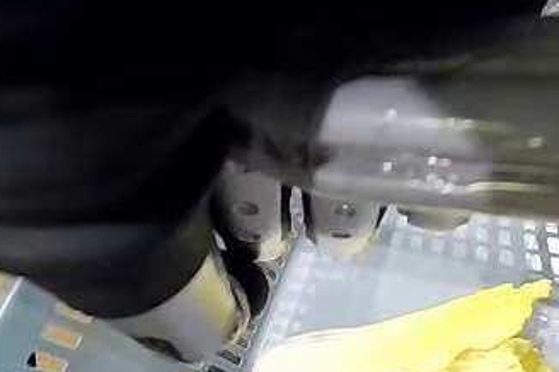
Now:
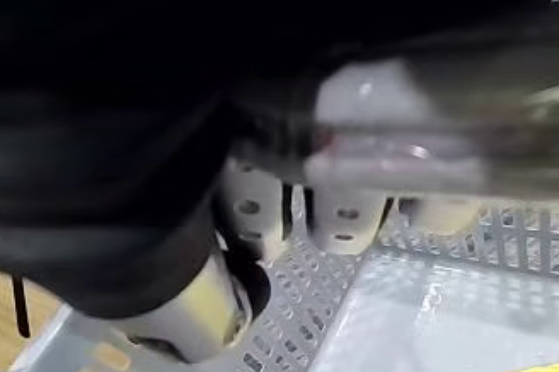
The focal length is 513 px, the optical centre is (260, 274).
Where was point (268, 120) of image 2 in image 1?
on the gripper
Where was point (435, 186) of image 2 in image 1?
on the gripper
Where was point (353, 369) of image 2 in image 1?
[364, 284]
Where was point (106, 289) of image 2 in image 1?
on the gripper
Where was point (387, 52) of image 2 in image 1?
on the gripper
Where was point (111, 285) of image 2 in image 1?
on the gripper
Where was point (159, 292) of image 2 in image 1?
on the gripper
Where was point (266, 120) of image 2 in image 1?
on the gripper
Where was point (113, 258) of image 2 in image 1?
on the gripper
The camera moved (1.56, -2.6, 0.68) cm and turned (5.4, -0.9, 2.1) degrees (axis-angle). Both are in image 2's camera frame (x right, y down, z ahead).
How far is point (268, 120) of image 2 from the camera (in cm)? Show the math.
In image 1: it moves with the camera, so can't triangulate
Depth by eye ≈ 6.7 cm
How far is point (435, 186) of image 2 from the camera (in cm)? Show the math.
In image 1: it moves with the camera, so can't triangulate
Depth by eye ≈ 6.1 cm
